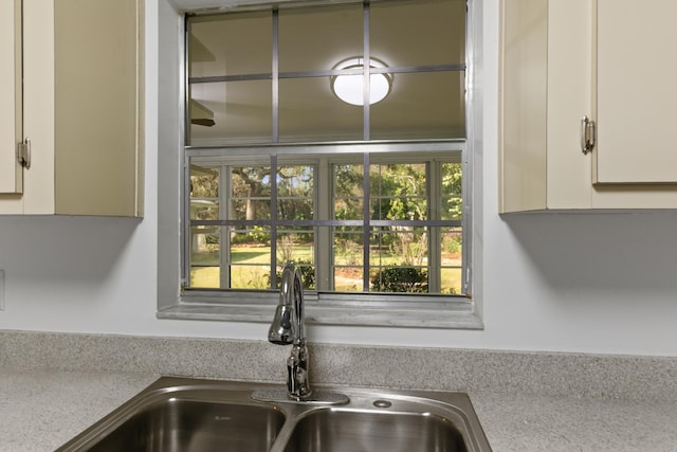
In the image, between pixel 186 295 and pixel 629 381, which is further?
pixel 186 295

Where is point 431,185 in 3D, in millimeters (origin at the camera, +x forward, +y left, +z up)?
(1490, -328, 142)

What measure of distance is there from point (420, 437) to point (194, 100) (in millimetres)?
1326

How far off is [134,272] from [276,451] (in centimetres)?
74

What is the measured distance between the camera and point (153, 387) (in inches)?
46.7

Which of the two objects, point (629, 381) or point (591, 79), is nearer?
point (591, 79)

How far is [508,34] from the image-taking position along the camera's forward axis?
43.2 inches

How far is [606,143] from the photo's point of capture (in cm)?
80

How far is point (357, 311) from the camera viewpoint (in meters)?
1.32

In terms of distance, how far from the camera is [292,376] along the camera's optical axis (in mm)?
1133

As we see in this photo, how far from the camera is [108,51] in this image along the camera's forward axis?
1179 mm

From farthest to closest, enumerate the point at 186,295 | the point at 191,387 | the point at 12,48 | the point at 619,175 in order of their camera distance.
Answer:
the point at 186,295 → the point at 191,387 → the point at 12,48 → the point at 619,175

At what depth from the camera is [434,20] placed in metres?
1.44

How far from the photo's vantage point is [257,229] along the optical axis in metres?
1.54

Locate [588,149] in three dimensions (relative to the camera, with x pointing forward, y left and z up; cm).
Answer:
(81, -48, 15)

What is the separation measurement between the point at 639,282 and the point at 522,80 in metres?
0.63

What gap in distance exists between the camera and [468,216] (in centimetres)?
134

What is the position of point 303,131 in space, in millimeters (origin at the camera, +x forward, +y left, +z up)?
(1518, 128, 339)

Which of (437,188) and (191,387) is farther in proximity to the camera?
(437,188)

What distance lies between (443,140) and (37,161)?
3.68 feet

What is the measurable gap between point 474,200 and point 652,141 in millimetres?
520

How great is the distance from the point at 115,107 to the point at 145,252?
1.44 feet

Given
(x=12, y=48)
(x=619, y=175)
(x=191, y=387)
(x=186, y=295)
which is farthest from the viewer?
(x=186, y=295)
